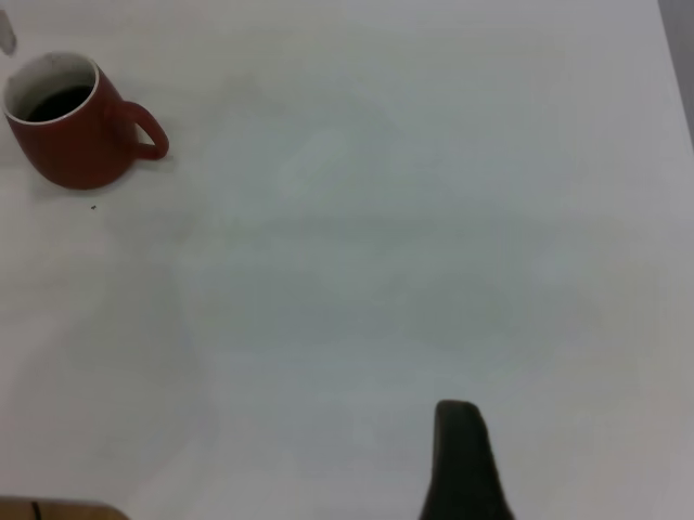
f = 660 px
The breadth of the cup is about nine centimetres.
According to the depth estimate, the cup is fifty-one centimetres from the camera.
